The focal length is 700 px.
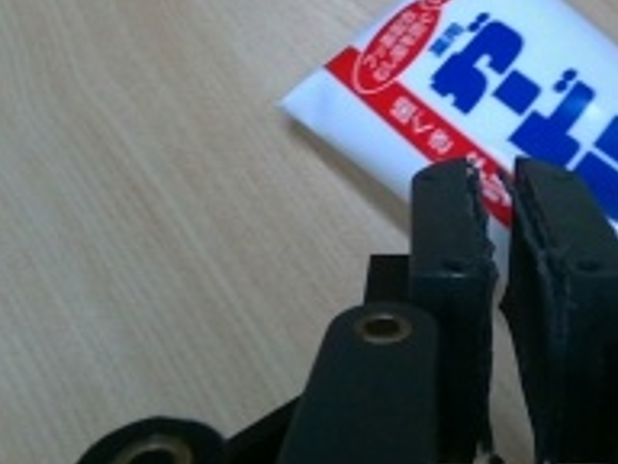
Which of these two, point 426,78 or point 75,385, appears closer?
point 426,78

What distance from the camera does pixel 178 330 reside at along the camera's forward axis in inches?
5.89

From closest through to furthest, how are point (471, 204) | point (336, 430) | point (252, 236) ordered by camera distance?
point (336, 430), point (471, 204), point (252, 236)

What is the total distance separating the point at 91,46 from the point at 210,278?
0.069 m

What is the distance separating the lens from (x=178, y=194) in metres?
0.159

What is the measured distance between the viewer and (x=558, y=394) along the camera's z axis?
0.072 metres

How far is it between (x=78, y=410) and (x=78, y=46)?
8.6 centimetres

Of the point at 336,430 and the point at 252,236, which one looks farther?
the point at 252,236

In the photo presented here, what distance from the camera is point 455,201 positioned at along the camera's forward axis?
0.289ft

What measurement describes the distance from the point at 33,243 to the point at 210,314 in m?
0.045

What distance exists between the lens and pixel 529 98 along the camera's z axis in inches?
4.70

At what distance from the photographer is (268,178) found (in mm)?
155

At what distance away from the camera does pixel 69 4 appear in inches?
7.26

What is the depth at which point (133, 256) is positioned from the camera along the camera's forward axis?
157mm

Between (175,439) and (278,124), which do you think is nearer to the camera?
(175,439)

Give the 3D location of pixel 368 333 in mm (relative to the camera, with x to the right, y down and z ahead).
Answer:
(6, 10, 72)

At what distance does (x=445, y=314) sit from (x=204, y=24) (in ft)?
0.394

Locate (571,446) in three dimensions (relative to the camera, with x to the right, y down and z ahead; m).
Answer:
(0.028, 0.023, 0.074)

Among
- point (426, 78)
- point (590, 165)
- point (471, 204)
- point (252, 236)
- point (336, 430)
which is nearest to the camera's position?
point (336, 430)

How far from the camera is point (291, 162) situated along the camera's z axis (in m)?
0.154

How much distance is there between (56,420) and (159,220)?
0.142 ft

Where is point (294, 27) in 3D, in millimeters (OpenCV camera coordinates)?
(-3, -48, 165)

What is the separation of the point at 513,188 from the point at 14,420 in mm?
112
